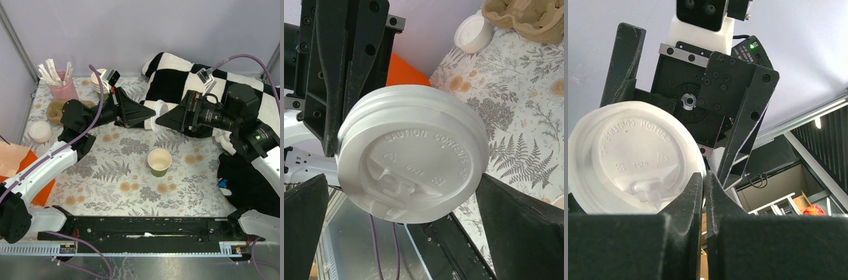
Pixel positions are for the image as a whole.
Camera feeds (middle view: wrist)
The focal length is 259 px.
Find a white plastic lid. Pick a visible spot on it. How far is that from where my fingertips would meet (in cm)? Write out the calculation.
Where the fingertips would meet: pixel (401, 177), depth ≈ 14.9 cm
White plastic lid: pixel (413, 155), depth ≈ 12.6 cm
Forward = object depth − fingertip depth = 12.6 − 14.9 = -2.3 cm
Right of the fingertips ≈ 0.6 cm
Down from the fingertips ≈ -1.4 cm
Distance = √(forward² + right² + down²) = √((-2.3)² + 0.6² + (-1.4)²) = 2.8 cm
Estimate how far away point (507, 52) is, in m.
0.61
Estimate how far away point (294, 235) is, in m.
0.10
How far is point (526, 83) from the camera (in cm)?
54.5
